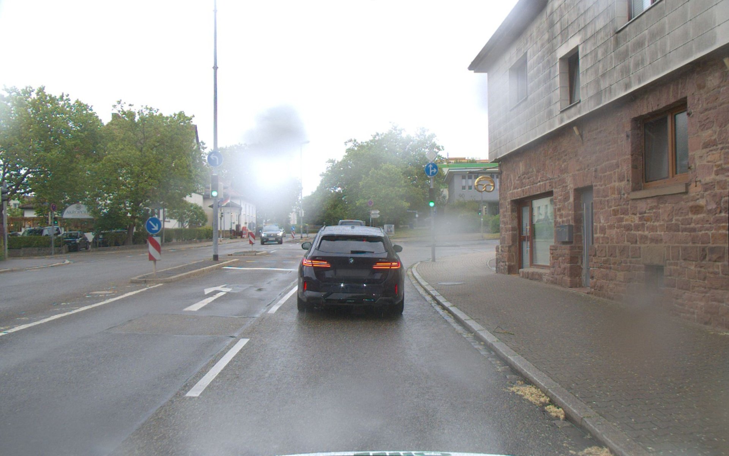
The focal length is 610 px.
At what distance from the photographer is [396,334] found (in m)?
9.55

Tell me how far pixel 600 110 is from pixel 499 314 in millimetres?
4367

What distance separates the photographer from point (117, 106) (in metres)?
47.6

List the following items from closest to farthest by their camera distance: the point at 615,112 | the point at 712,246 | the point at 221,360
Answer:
the point at 221,360 → the point at 712,246 → the point at 615,112

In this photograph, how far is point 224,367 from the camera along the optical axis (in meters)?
6.57

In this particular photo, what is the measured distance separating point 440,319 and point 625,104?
497 cm

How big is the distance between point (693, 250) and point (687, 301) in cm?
73

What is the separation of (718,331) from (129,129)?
1965 inches

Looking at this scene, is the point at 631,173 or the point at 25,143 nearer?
the point at 631,173

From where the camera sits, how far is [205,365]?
6.65m

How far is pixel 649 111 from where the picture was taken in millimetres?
10147

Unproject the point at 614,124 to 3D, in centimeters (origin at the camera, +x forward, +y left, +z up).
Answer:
(1134, -451, 177)

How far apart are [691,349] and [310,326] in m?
5.38

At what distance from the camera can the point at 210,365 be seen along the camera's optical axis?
663 centimetres

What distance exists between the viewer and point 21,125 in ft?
147

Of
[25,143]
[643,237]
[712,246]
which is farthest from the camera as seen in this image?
[25,143]

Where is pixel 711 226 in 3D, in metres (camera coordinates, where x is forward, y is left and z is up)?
(8.50, -4.73, -0.03)

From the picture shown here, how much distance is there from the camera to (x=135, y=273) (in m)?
18.8

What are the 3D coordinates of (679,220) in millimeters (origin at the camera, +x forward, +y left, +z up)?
(9282, -4678, 58)

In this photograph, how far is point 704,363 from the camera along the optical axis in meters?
6.28

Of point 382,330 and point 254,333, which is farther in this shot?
point 382,330

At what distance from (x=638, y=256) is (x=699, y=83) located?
290 cm

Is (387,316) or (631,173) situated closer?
(387,316)
